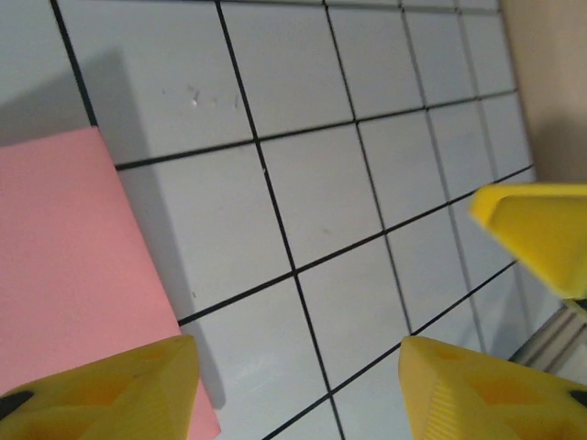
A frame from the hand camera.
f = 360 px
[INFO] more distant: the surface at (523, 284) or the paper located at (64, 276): The surface at (523, 284).
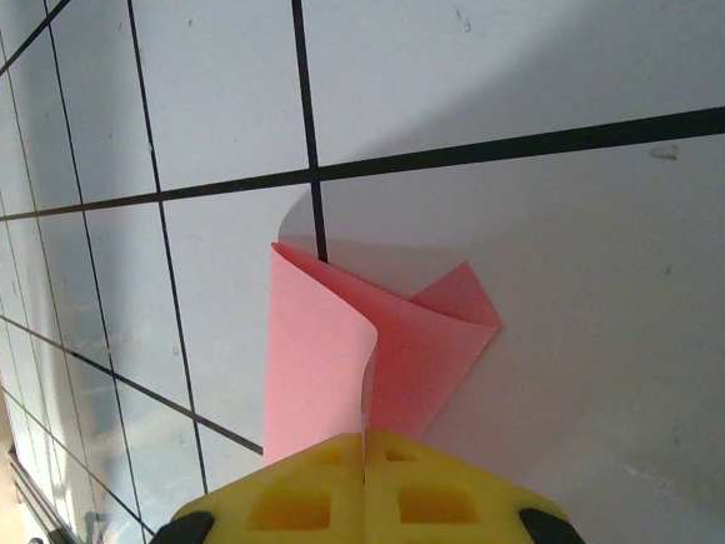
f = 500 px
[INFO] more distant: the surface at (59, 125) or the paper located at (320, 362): The surface at (59, 125).
